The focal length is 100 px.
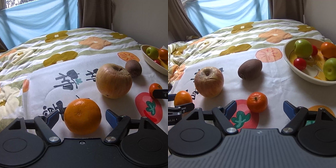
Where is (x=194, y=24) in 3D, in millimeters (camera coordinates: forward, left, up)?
(1206, 1028, 999)

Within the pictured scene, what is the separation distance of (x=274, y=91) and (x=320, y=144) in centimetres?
17.0

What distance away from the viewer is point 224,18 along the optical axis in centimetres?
123.8

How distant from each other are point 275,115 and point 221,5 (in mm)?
1635

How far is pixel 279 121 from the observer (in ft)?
0.531

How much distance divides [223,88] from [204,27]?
161.9 cm

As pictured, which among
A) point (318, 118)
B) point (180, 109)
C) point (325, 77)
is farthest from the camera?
point (325, 77)

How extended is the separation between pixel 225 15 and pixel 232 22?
16.2 cm

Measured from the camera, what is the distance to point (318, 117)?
0.066 m

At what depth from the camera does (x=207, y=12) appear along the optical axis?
110.1 cm

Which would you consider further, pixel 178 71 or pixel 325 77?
pixel 178 71

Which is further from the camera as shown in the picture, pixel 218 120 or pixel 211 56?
pixel 211 56

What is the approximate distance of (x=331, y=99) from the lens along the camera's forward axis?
0.515 feet

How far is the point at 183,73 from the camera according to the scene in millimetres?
326

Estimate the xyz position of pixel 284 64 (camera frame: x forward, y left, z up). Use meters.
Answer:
(0.250, -0.088, 0.052)

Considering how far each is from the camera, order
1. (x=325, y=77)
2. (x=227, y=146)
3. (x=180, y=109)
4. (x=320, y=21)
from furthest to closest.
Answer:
(x=320, y=21) → (x=325, y=77) → (x=180, y=109) → (x=227, y=146)

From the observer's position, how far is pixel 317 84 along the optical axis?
6.74 inches

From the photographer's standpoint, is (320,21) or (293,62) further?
(320,21)

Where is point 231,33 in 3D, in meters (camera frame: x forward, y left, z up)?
(0.975, 0.241, 0.570)

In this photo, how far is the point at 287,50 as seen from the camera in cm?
25.1

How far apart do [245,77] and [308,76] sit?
5.39 inches

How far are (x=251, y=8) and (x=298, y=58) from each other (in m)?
1.466

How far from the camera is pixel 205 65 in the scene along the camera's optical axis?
326 millimetres
